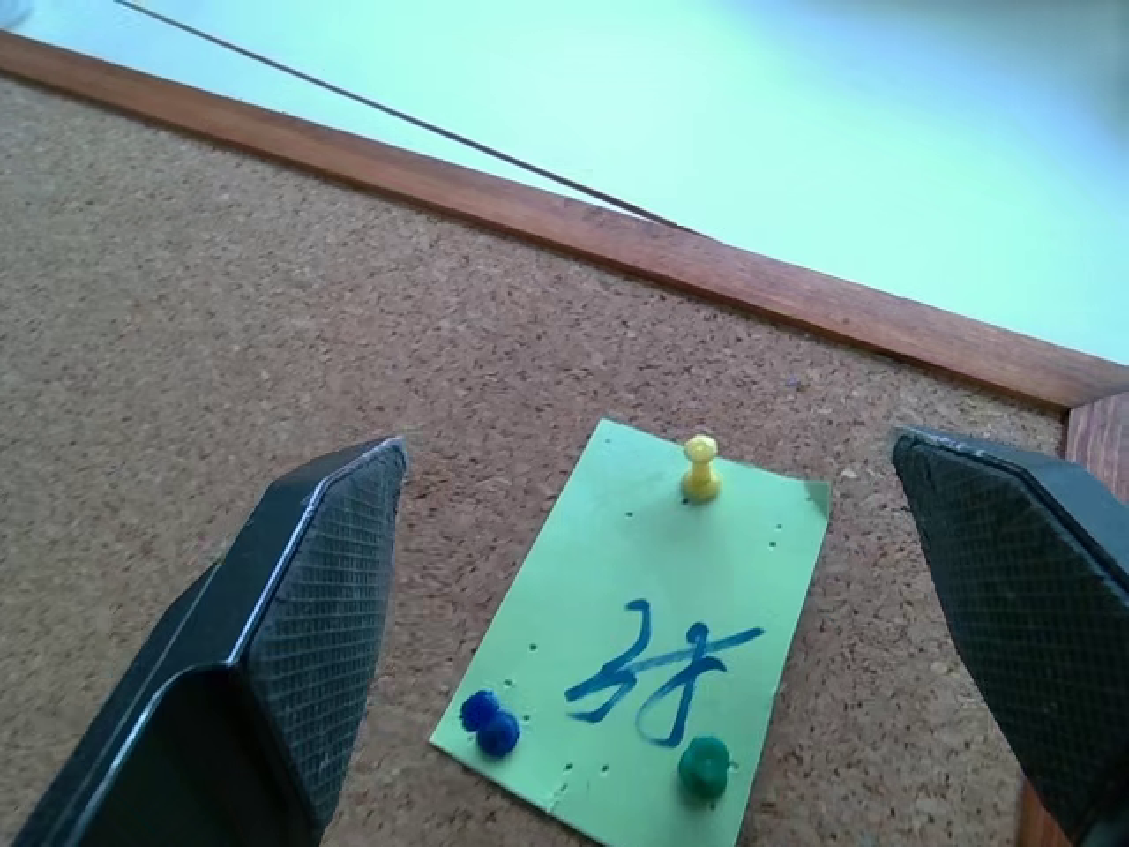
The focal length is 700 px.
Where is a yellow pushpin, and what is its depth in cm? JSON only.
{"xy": [701, 466], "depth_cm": 13.9}
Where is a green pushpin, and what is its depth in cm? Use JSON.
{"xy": [704, 766], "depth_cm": 11.2}
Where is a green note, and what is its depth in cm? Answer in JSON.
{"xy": [635, 671], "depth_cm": 12.3}
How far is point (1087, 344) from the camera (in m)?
0.177
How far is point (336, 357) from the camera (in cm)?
16.5
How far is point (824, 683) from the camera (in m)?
0.123
